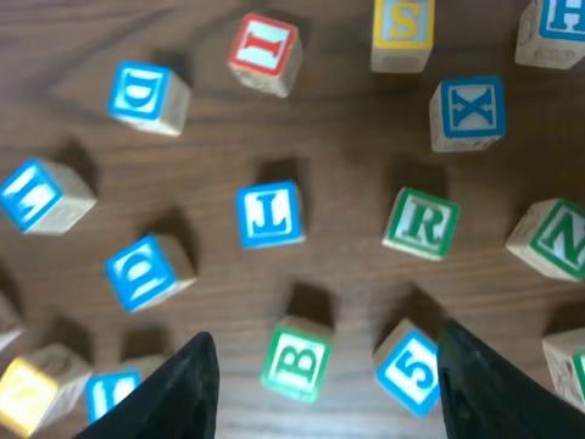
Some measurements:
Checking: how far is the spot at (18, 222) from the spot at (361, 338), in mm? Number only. 198
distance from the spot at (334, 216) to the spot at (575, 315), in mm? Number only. 142
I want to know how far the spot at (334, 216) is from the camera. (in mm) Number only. 227
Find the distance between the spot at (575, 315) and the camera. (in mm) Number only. 204
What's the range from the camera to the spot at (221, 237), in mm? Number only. 237
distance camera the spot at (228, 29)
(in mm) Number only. 245
